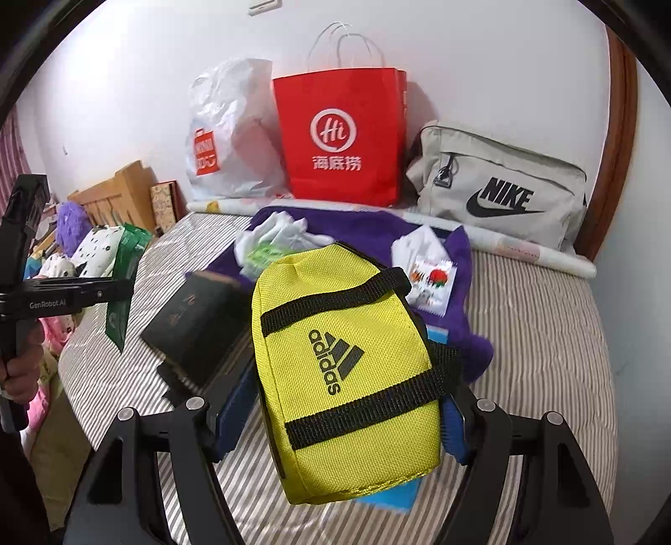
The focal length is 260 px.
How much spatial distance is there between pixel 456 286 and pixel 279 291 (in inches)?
9.55

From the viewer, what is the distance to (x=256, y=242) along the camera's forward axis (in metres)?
0.373

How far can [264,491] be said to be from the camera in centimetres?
16.9

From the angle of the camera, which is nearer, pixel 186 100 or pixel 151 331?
pixel 151 331

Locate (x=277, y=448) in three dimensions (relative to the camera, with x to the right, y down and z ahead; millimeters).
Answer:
(-22, 58, 76)

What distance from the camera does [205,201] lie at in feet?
1.726

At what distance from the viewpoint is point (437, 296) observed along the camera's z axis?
28.3cm

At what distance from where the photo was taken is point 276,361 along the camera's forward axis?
0.310ft

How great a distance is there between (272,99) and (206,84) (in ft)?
0.497

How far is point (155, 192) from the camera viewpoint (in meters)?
0.760

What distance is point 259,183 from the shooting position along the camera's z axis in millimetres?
492

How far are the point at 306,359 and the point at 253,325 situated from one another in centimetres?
3.0

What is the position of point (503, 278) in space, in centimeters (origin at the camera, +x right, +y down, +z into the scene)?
(24.8, -1.0, 34.0)

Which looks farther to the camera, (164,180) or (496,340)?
(164,180)

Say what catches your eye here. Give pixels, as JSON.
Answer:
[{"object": "fluffy purple toy", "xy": [74, 222]}, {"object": "wooden headboard", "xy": [122, 197]}]

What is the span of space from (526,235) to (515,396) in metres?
0.274

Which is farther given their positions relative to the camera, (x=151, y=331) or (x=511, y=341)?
(x=511, y=341)

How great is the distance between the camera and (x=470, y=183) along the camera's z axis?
14.17 inches
